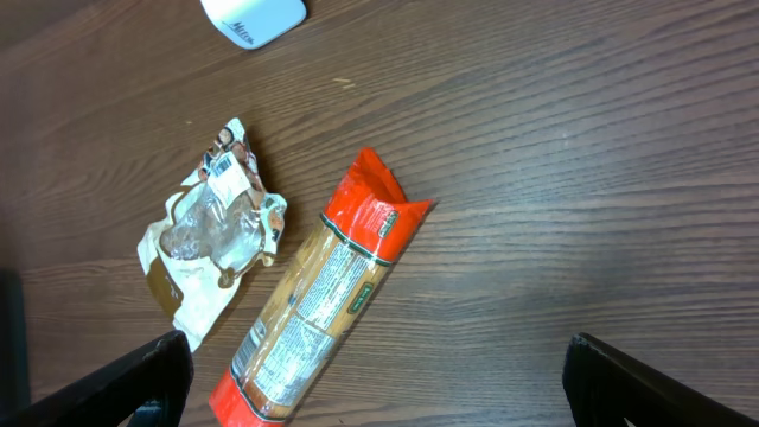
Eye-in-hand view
end effector lateral offset to the packet at pixel column 217, row 233: Left: 16.7 cm
fingers to the packet at pixel column 217, row 233 forward along the approach axis: 28.1 cm
